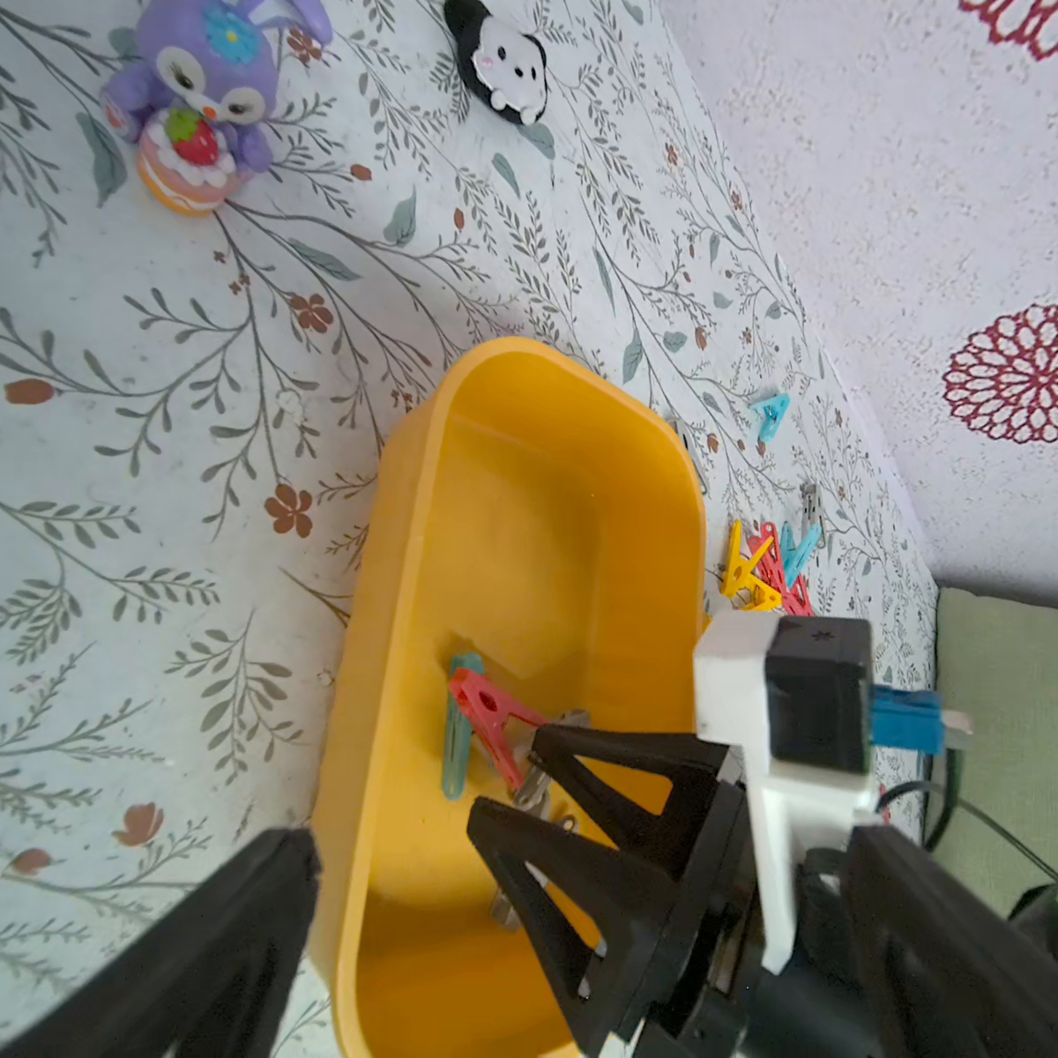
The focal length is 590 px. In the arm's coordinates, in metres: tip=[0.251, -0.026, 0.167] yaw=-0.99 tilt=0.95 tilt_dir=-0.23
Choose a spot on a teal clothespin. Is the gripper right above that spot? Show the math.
Teal clothespin: pixel (456, 747)
Where the gripper would land: (261, 721)
Offset right in the image ≈ 0.072 m
Offset up in the image ≈ -0.018 m
Image right, in the arm's axes = (cos(yaw), sin(yaw)) = (cos(-0.99), sin(-0.99)) = (0.549, -0.836)
Image up, in the arm's axes = (-sin(yaw), cos(yaw)) = (0.836, 0.549)
Move = offset right × image right + offset up × image up = 0.072 × (0.549, -0.836) + (-0.018) × (0.836, 0.549) = (0.024, -0.070) m
Goal = tip + move = (0.251, -0.026) + (0.024, -0.070) = (0.275, -0.096) m
Distance to move = √(0.024² + (-0.070)²) = 0.074 m
Lined up (within 0.02 m)? 0.074 ≥ 0.02, so no
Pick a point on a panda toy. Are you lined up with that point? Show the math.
Panda toy: pixel (503, 60)
Where the gripper would land: (261, 721)
Offset right in the image ≈ 0.089 m
Offset up in the image ≈ 0.296 m
Image right, in the arm's axes = (cos(yaw), sin(yaw)) = (cos(-0.99), sin(-0.99)) = (0.549, -0.836)
Image up, in the arm's axes = (-sin(yaw), cos(yaw)) = (0.836, 0.549)
Move = offset right × image right + offset up × image up = 0.089 × (0.549, -0.836) + 0.296 × (0.836, 0.549) = (0.296, 0.088) m
Goal = tip + move = (0.251, -0.026) + (0.296, 0.088) = (0.547, 0.062) m
Distance to move = √(0.296² + 0.088²) = 0.309 m
Lined up (within 0.02 m)? 0.309 ≥ 0.02, so no
